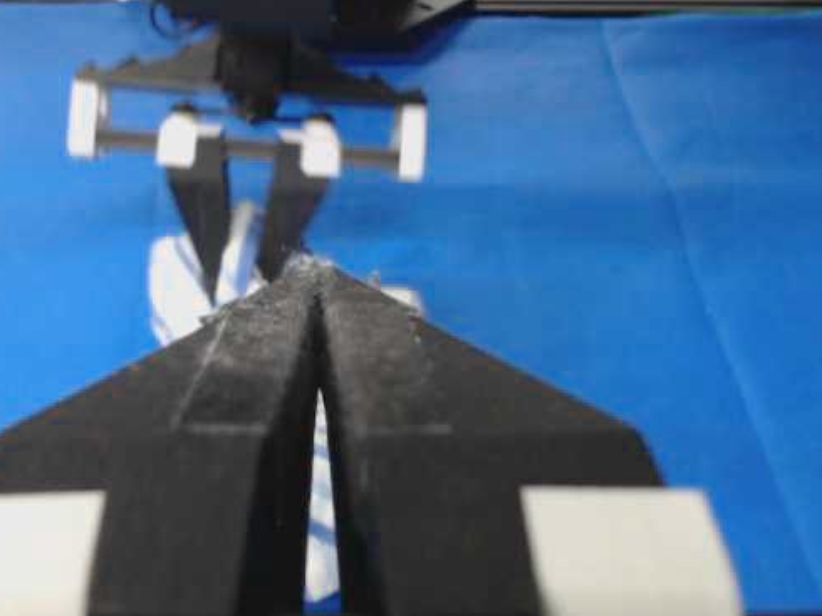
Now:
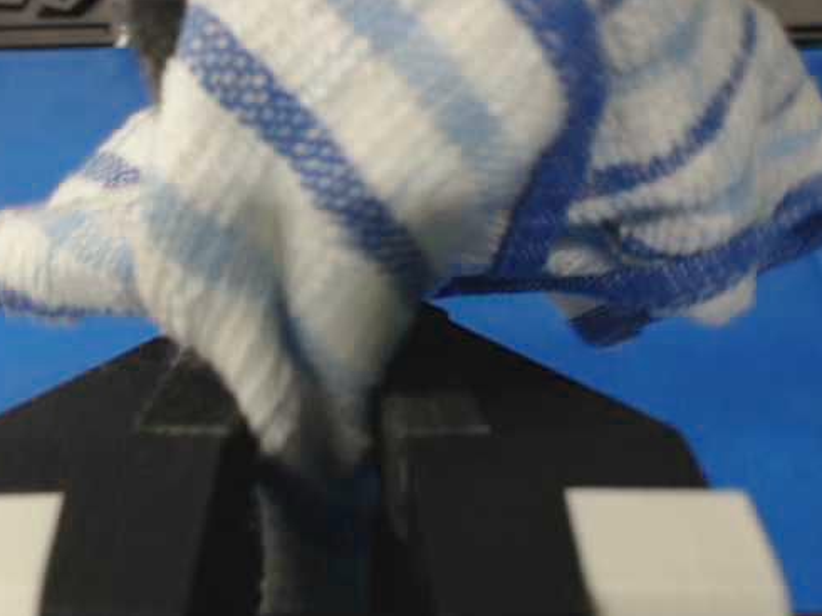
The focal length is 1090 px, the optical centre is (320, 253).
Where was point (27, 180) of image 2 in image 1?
[52, 90]
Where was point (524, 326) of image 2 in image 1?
[436, 186]
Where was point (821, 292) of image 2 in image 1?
[659, 169]
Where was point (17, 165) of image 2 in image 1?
[43, 80]
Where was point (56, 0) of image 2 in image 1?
out of view
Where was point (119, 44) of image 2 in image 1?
out of view
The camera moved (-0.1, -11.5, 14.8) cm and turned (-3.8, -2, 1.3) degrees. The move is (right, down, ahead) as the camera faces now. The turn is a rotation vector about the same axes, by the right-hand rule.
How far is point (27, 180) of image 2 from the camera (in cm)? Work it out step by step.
In image 1: (52, 90)
Lens distortion: small
Corrected for the turn = (52, 90) rotated by (3.8, 2, -1.3) degrees = (85, 23)
Parallax in y = 23 − 180 = -157 px
Pixels from centre = 23 − 253 = -230 px
Depth = (focal length × move down − pixels from centre × move ahead) / parallax = (1090 × (-11.5) − (-230) × 14.8) / (-157) = (-12535 − (-3404)) / (-157) = -9131 / (-157) = 58.2 cm
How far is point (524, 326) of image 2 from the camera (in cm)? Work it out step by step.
In image 1: (436, 186)
Lens distortion: small
Corrected for the turn = (436, 186) rotated by (3.8, 2, -1.3) degrees = (473, 109)
Parallax in y = 109 − 326 = -217 px
Pixels from centre = 109 − 253 = -144 px
Depth = (focal length × move down − pixels from centre × move ahead) / parallax = (1090 × (-11.5) − (-144) × 14.8) / (-217) = (-12535 − (-2131.2)) / (-217) = -10403.8 / (-217) = 47.9 cm
